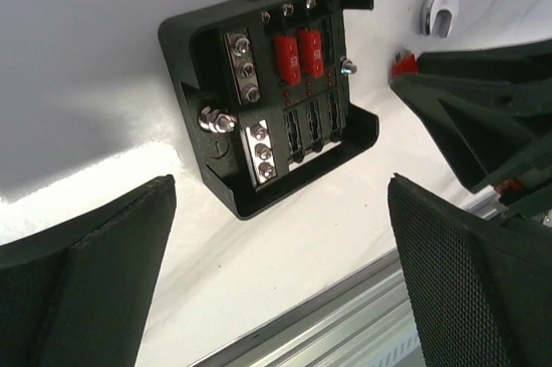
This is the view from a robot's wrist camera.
distance camera to the fuse box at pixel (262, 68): 157 millimetres
the fuse box lateral position vs fingertips: left 1 millimetre
the wrench lateral side vs the fingertips: right
the wrench offset from the jaw tips along pointing direction: 134 millimetres
